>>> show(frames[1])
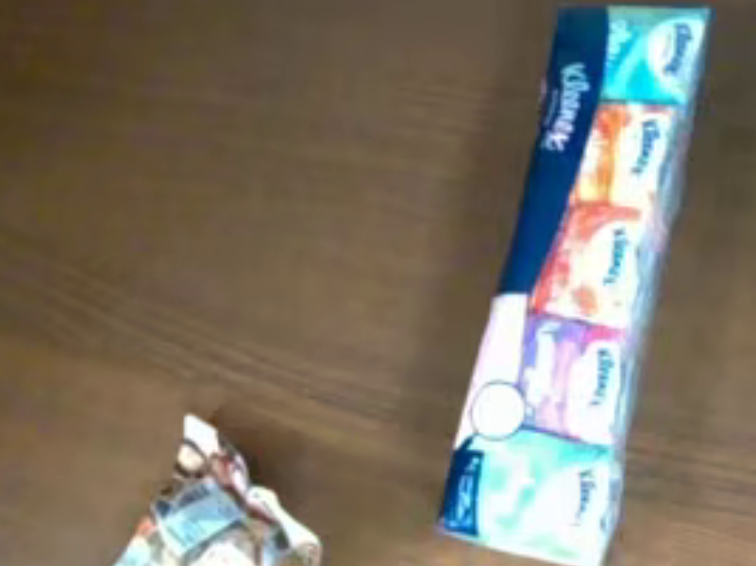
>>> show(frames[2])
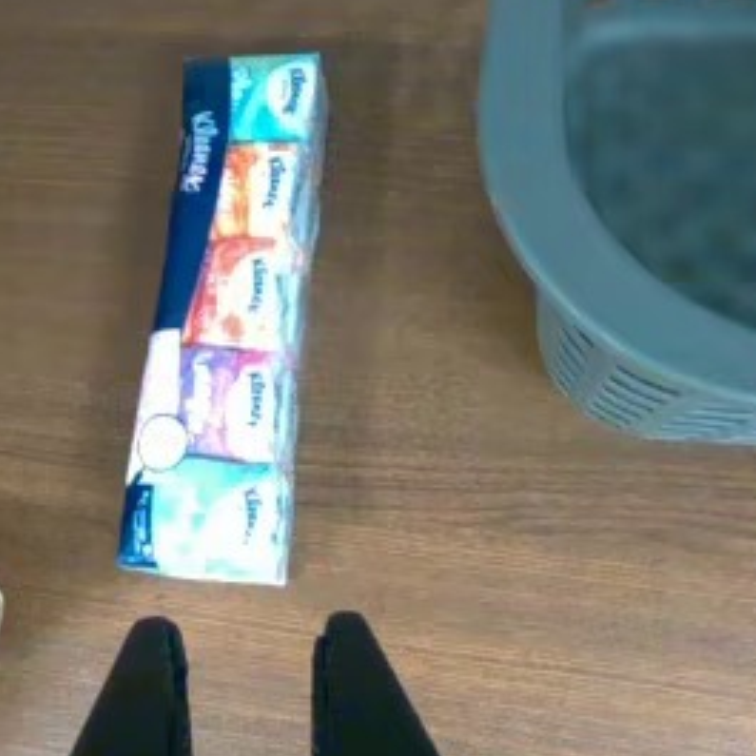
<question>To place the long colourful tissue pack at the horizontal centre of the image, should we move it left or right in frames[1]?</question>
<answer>left</answer>
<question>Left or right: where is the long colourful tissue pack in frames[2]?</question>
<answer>left</answer>
